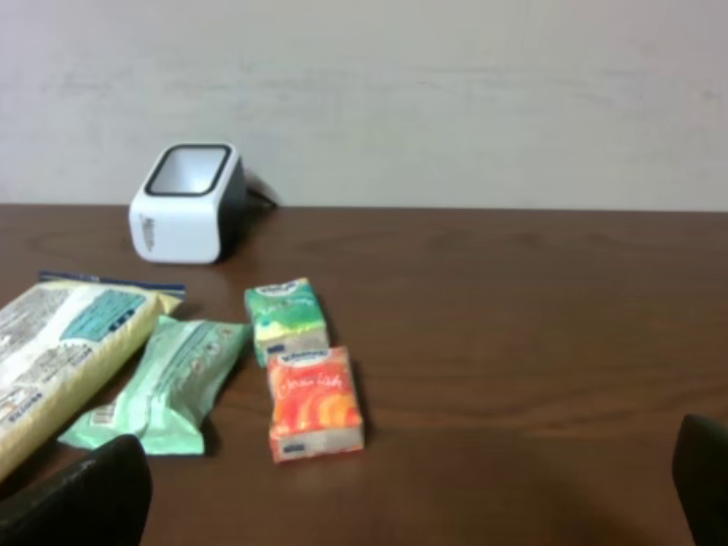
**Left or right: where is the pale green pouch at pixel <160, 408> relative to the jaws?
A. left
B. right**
A

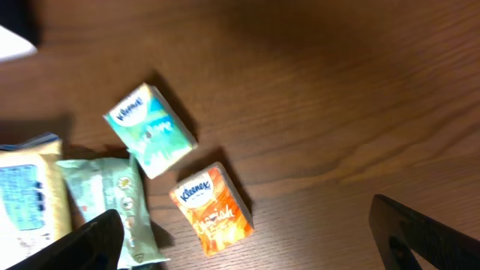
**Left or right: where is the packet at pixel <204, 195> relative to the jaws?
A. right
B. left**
B

